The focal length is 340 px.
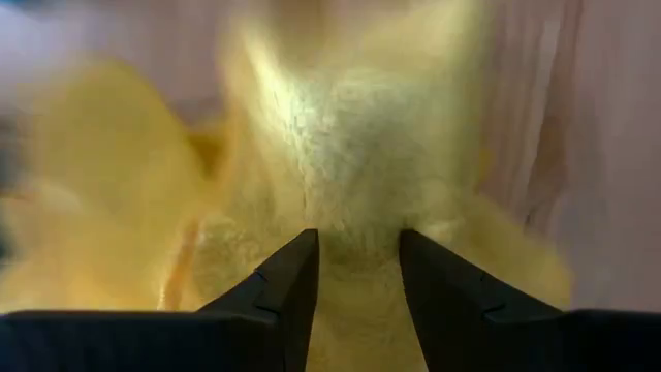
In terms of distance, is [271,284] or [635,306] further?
[635,306]

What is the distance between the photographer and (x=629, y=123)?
0.647 ft

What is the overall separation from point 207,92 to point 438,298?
20.8 centimetres

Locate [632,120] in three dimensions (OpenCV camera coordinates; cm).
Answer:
(17.8, -4.1, 19.7)

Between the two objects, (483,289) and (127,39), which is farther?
(127,39)

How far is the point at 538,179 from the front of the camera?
20.5 centimetres

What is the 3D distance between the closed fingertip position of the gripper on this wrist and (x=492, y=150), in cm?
13.9

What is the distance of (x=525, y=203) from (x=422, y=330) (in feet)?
0.515

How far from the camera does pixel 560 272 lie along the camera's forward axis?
0.674 ft

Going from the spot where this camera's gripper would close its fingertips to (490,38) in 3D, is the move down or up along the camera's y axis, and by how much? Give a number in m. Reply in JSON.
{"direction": "up", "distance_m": 0.111}

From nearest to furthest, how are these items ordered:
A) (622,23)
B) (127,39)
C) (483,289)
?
1. (483,289)
2. (622,23)
3. (127,39)

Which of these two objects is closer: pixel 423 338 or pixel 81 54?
pixel 423 338

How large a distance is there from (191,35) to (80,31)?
0.085 meters

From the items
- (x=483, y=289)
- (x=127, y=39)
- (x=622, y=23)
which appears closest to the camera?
(x=483, y=289)

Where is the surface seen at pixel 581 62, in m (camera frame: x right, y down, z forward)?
(0.149, -0.076, 0.198)

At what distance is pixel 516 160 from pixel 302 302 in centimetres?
18.3

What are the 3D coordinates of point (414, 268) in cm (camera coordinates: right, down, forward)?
(2.2, 2.1, 9.0)

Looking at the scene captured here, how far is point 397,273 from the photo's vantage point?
110mm

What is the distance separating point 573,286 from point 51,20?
398 mm

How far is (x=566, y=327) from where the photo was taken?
41mm

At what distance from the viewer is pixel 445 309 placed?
7.3cm

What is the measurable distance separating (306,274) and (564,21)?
22.2 cm

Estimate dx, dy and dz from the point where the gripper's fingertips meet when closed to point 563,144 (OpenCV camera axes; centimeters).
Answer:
(13.1, -4.7, 9.3)

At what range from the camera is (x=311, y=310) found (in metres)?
0.090

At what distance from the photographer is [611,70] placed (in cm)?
19.6

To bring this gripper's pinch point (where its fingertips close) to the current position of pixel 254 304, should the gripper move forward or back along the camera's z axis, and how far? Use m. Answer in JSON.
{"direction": "back", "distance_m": 0.050}

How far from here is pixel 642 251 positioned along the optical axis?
201 mm
